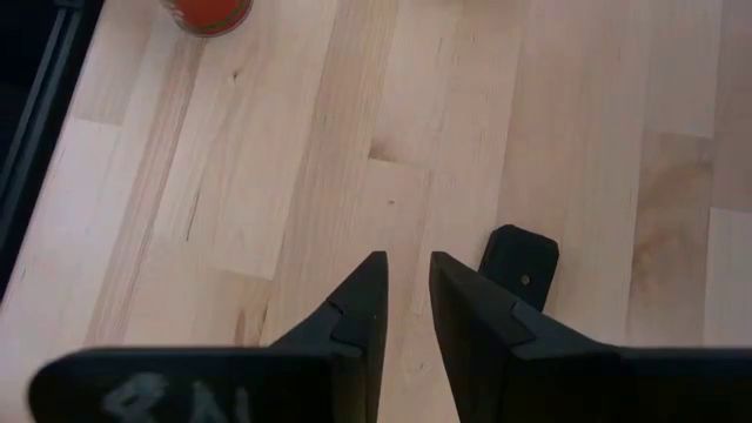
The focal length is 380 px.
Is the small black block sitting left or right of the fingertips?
right
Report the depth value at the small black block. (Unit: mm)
234
